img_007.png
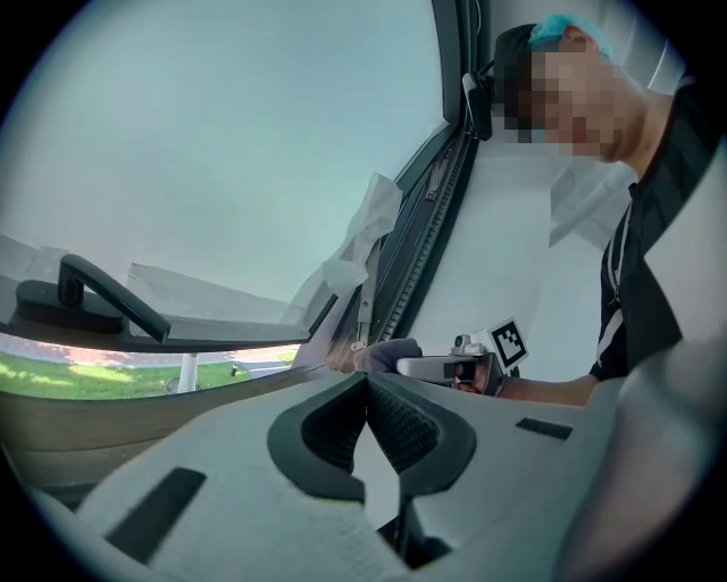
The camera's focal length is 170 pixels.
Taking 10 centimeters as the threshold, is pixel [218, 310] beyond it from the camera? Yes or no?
Yes.

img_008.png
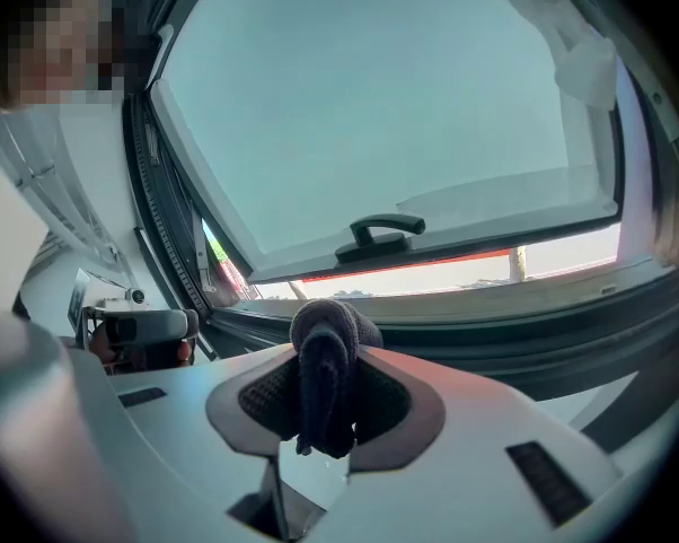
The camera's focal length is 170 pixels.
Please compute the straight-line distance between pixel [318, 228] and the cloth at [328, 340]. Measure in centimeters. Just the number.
27.2

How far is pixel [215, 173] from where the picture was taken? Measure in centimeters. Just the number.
33.2

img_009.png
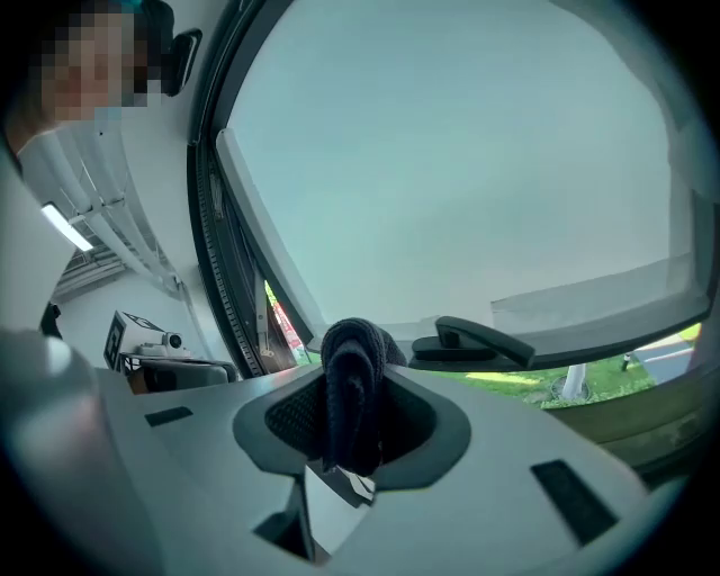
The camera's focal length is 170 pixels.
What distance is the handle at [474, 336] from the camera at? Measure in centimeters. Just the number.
15.0

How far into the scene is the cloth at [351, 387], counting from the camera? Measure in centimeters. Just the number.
7.5

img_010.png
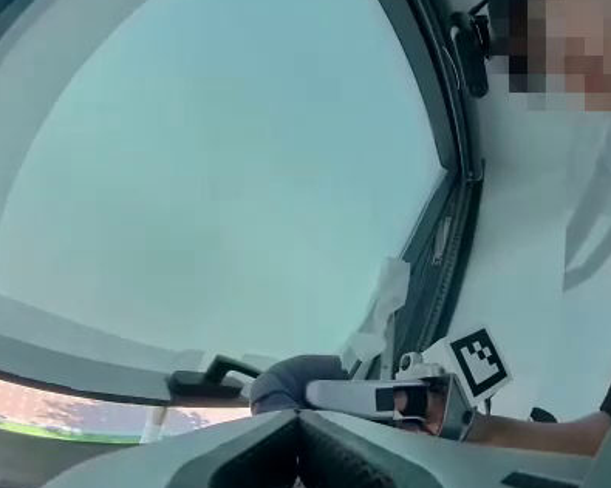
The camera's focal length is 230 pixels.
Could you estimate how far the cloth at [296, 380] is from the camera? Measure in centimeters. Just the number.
18.0

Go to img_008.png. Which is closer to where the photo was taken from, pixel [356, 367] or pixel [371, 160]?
pixel [356, 367]

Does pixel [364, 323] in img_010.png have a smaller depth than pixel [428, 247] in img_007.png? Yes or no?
No.

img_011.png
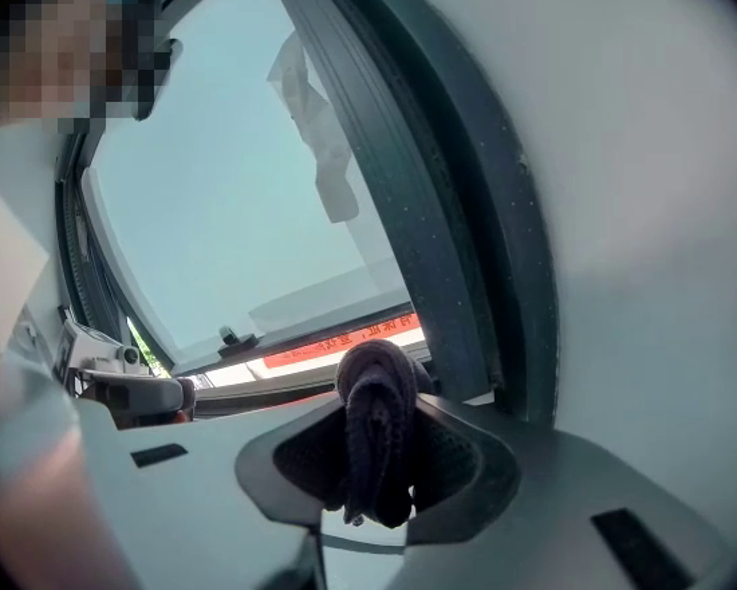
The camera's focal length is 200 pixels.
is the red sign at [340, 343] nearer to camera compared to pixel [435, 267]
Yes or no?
No.

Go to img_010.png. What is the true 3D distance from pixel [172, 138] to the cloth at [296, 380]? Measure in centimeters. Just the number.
27.3

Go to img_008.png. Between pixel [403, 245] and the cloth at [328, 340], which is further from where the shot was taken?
pixel [403, 245]

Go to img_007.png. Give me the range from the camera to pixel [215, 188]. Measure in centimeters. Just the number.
13.4

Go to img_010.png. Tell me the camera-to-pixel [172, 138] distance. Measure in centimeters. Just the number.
22.6

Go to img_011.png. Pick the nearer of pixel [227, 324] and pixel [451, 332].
pixel [451, 332]

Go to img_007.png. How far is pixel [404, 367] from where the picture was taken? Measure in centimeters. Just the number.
20.1

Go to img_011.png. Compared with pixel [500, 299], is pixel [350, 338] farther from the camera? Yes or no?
Yes.

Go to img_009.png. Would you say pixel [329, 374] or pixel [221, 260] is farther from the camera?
pixel [221, 260]

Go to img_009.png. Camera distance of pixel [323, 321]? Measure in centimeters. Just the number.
42.9

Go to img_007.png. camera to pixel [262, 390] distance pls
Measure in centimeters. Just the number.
20.3

